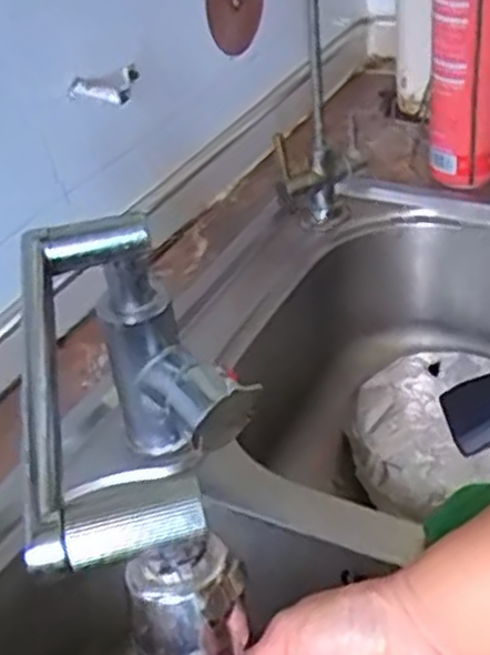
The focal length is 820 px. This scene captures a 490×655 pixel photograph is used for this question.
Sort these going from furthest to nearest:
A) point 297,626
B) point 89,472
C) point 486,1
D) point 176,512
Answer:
point 486,1 > point 89,472 > point 297,626 > point 176,512

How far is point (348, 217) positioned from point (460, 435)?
0.416m

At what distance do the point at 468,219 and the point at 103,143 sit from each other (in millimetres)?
329

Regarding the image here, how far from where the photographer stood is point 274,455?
2.262 feet

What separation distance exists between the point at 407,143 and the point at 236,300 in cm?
33.1

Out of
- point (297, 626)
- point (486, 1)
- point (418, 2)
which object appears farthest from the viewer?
point (418, 2)

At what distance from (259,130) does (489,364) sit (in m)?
0.331

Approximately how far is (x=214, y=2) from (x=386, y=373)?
36.9cm

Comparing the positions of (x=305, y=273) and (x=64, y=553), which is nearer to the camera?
(x=64, y=553)

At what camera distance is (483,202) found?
0.736m

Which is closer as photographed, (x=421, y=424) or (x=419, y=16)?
(x=421, y=424)

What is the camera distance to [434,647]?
0.349 metres

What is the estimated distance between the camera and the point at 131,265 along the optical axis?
45.8cm

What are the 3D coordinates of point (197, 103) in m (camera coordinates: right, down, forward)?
(-0.044, -0.209, 0.756)

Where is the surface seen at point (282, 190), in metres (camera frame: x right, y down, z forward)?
(0.033, -0.122, 0.724)

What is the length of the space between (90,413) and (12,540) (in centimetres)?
9.8

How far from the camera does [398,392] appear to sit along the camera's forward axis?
2.343 ft

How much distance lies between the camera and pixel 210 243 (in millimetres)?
741

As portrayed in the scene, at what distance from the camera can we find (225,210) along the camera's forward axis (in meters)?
0.790

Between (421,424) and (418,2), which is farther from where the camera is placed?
(418,2)

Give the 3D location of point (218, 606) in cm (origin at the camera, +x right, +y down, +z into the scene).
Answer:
(-1.0, 11.1, 33.9)

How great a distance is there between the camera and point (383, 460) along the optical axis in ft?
2.148

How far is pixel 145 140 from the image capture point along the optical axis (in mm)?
696
